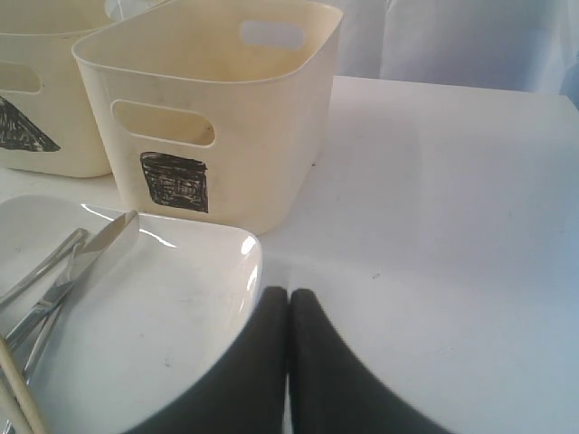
Checking: how far is the large white rounded-square plate at column 164, row 307 from my camera right now? Give it in inches. No need to be exact. Spell it out. Answer: Thirteen inches
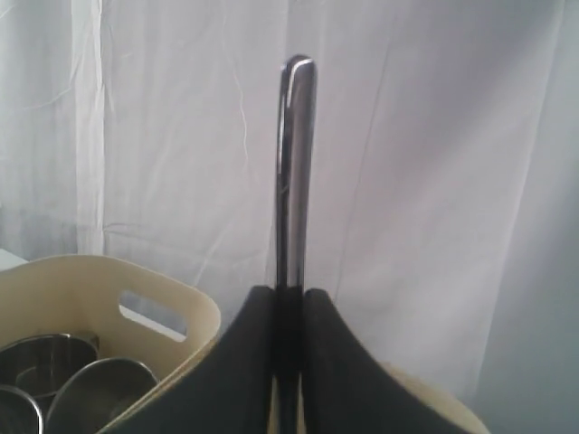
Checking: how far is the surface at column 254, row 160 from my camera right now? Give it in inches. No need to be exact. Spell it out. Answer: Twenty-one inches
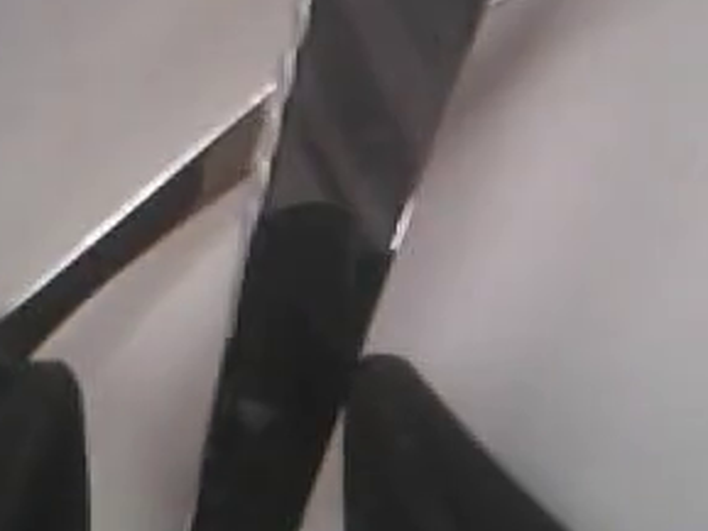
Checking: how far is the large white plate at column 689, row 287 from my camera right now? Give it in inches. No need to be exact. Spell it out. Answer: Five inches
